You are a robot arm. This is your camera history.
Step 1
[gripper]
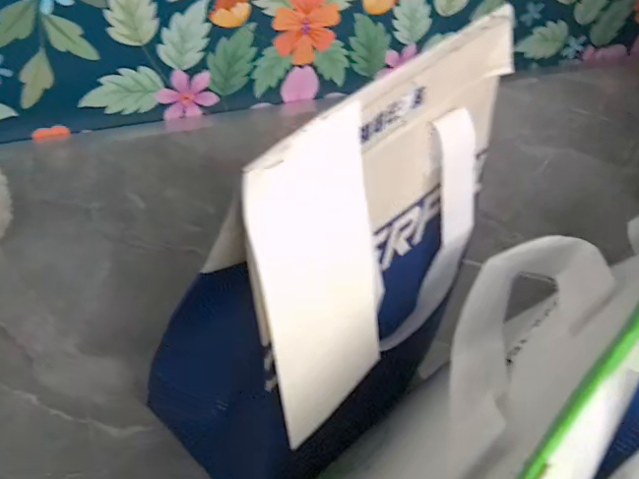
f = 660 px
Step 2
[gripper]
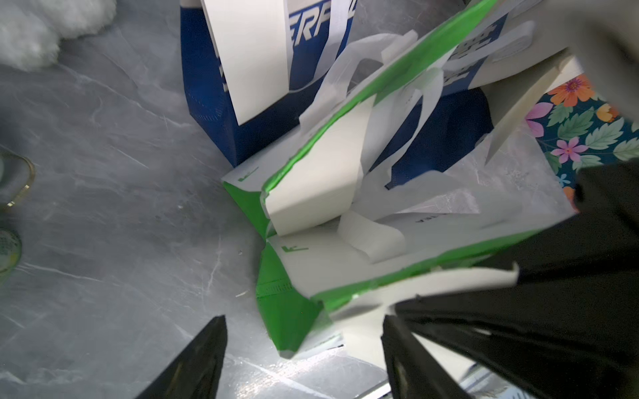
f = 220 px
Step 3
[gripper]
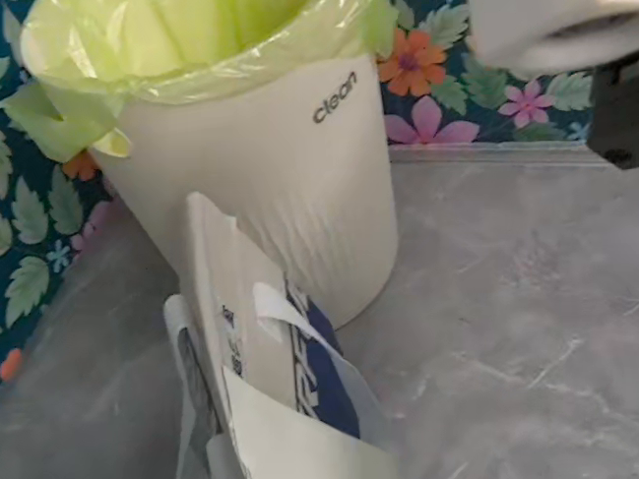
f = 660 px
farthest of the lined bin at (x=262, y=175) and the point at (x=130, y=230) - the point at (x=130, y=230)
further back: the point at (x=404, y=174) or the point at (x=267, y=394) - the point at (x=404, y=174)
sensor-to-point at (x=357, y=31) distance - 46cm
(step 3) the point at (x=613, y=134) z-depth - 17cm
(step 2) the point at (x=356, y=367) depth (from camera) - 32cm
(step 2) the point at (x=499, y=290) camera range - 8cm
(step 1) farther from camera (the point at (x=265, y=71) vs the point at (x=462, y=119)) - the point at (x=265, y=71)
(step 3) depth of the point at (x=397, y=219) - 65cm
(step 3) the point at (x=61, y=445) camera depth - 64cm
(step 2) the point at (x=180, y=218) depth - 31cm
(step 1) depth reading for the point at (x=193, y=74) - 65cm
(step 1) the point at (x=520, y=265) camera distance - 35cm
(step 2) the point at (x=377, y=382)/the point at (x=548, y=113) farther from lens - the point at (x=548, y=113)
